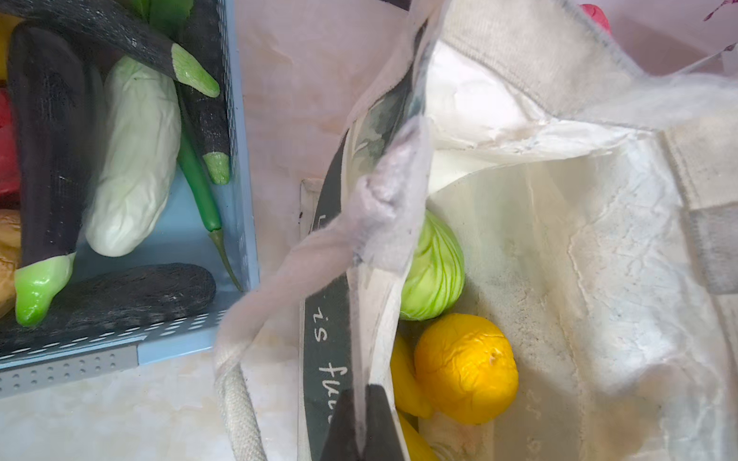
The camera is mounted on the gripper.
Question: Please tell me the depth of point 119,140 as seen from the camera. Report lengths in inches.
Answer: Approx. 7.9 in.

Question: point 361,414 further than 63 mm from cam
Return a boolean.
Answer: True

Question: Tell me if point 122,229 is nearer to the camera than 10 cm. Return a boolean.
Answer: False

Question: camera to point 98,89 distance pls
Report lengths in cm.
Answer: Approx. 19.0 cm.

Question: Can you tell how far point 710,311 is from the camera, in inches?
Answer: Approx. 6.3 in.

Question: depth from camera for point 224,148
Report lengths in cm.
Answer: Approx. 25.5 cm.

